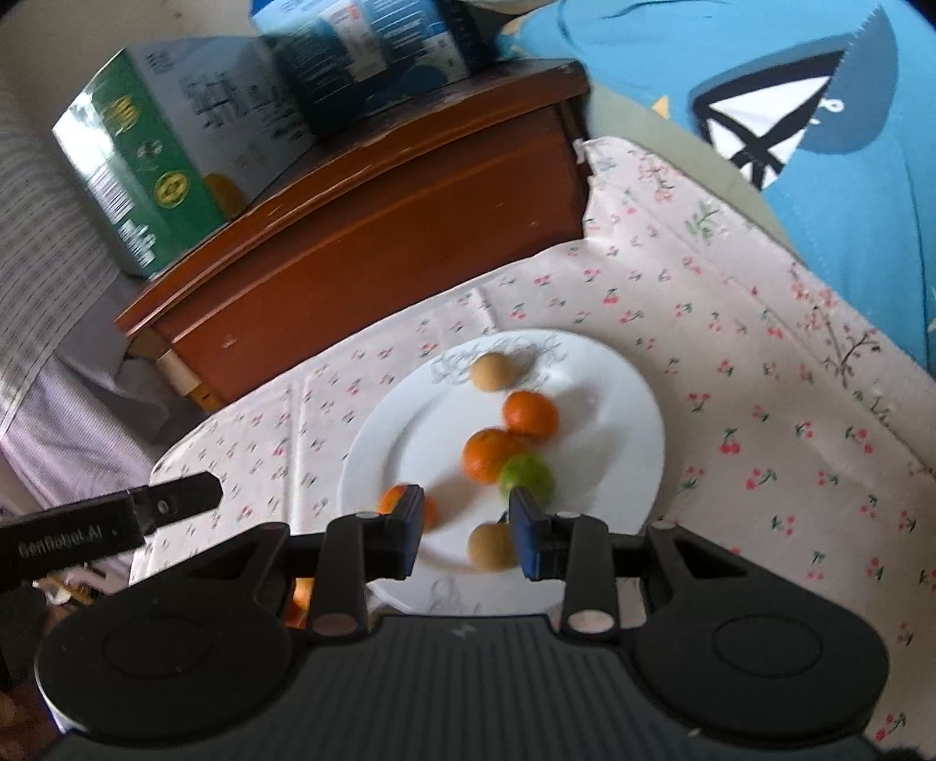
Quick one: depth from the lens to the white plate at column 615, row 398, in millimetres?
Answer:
251mm
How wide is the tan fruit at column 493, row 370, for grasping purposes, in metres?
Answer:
0.031m
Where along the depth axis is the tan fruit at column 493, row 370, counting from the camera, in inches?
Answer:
11.2in
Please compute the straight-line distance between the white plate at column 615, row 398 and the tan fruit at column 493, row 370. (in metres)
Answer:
0.081m
